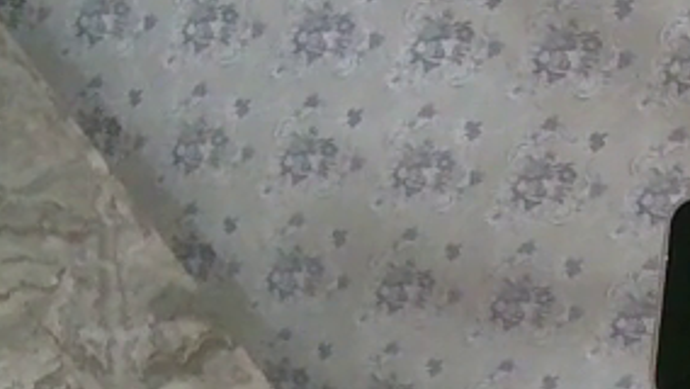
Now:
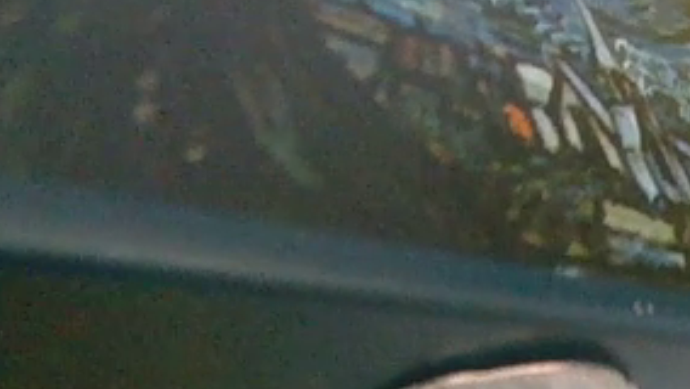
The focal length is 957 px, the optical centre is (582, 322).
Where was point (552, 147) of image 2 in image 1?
out of view
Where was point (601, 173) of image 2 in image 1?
out of view
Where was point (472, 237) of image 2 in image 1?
out of view
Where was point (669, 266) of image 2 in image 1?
out of view
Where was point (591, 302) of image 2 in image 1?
out of view
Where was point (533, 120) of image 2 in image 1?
out of view
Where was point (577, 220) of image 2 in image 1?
out of view
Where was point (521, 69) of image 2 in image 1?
out of view
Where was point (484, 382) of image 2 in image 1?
out of view
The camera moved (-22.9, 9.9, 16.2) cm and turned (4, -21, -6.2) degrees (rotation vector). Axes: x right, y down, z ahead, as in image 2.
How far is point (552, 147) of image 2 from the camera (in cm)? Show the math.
In image 1: out of view, so can't triangulate
Estimated depth ≈ 7.7 cm
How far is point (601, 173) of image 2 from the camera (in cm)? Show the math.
In image 1: out of view, so can't triangulate
Estimated depth ≈ 8.0 cm
